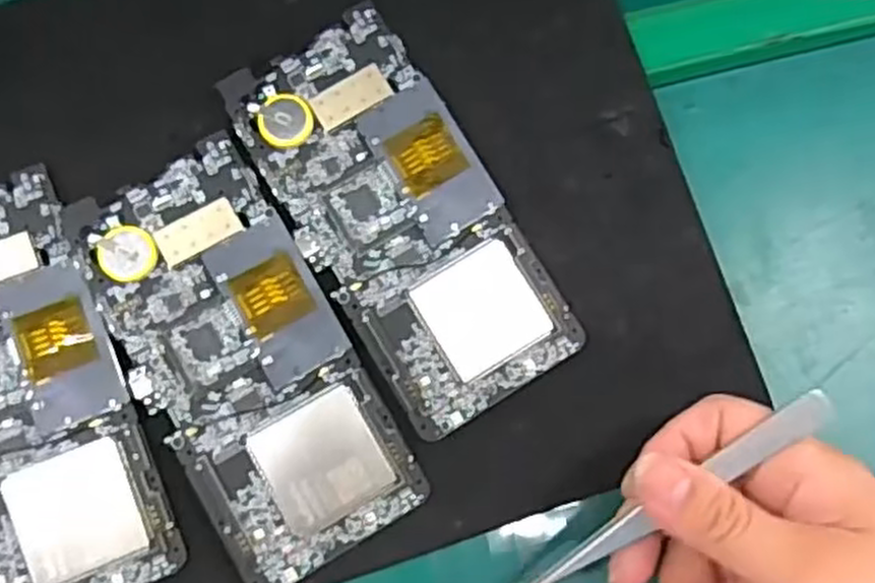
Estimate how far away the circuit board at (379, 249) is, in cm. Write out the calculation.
Edges: (292, 54), (507, 398)
Actual span ≈ 15.2 cm
Span in pixels = √((507 - 292)² + (398 - 54)²) = 406 px
Focal length ≈ 790 px
Distance from the camera = focal length · actual span / span in pixels = 790 · 15.2 / 406 = 29.6 cm
